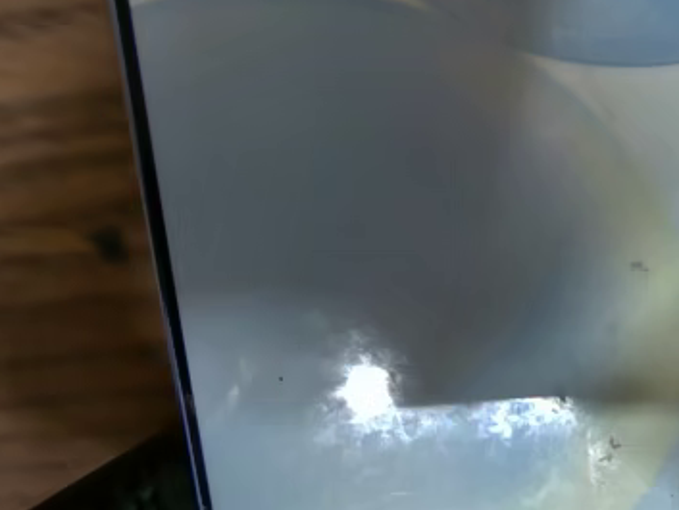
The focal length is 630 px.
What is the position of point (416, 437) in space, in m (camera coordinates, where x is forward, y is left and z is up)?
(0.091, -0.011, -0.027)

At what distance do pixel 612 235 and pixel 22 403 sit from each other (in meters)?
0.09

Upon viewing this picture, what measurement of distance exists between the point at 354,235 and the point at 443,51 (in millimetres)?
25

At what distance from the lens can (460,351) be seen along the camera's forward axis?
8.5 cm

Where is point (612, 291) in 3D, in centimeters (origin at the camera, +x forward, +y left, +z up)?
(7.9, -3.7, -0.5)

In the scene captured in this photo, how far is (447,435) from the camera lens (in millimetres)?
90

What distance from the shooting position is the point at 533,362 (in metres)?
0.09

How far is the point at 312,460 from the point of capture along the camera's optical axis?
9.4 cm

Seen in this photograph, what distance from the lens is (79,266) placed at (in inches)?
3.50

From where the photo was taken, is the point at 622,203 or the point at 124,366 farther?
the point at 124,366

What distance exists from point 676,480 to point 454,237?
0.177 feet

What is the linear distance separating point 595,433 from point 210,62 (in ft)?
0.24

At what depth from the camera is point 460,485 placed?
0.09 meters

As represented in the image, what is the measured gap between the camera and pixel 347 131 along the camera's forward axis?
0.249 feet

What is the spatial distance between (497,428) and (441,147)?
42 mm

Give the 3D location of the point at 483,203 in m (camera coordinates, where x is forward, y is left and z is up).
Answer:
(0.077, -0.018, 0.007)

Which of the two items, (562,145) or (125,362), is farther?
(125,362)

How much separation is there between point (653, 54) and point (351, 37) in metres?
0.04

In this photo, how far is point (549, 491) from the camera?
92 mm

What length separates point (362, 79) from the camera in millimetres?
73

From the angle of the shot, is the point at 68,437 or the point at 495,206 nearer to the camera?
the point at 495,206
